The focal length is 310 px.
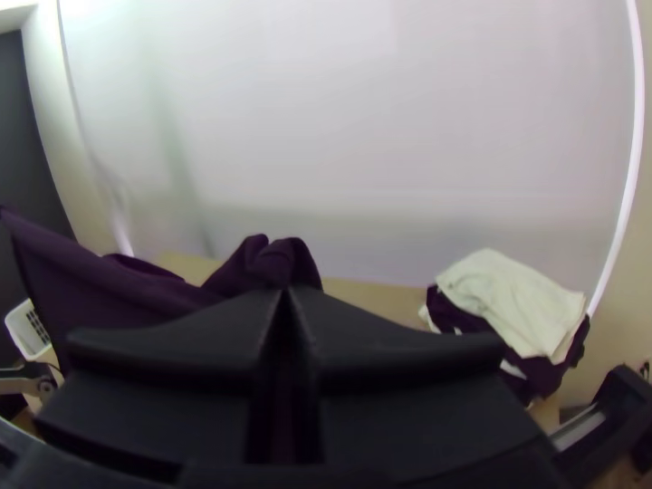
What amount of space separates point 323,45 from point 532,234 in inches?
27.22

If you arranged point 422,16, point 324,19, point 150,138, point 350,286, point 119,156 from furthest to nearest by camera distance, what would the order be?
point 119,156 → point 150,138 → point 350,286 → point 324,19 → point 422,16

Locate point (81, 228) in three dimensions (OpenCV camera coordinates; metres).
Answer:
(-1.386, -0.049, 1.373)

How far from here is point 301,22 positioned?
0.585m

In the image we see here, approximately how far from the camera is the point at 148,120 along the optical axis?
865 millimetres

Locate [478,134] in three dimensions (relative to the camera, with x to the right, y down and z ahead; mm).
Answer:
(350, -233, 607)

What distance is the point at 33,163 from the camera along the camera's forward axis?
1.096 m

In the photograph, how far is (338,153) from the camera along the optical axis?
29.40 inches

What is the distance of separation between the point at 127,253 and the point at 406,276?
49.80 inches

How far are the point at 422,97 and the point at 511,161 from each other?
0.838 feet

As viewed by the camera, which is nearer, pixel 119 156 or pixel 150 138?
pixel 150 138

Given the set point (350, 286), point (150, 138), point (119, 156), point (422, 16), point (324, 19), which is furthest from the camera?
point (119, 156)

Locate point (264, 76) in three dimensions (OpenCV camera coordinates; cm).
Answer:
(-14.6, -42.0, 68.8)

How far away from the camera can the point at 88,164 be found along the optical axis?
1.070 metres

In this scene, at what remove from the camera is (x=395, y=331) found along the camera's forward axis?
0.186ft

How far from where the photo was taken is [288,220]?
2.963 feet

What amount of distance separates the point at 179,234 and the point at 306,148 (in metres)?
0.648

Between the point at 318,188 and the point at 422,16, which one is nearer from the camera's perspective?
the point at 422,16

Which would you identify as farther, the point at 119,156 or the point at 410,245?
the point at 119,156

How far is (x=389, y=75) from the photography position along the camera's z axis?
603 millimetres

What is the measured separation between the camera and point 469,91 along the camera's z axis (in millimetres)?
564

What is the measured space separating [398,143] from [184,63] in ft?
2.120

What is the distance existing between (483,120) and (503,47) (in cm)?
17.6
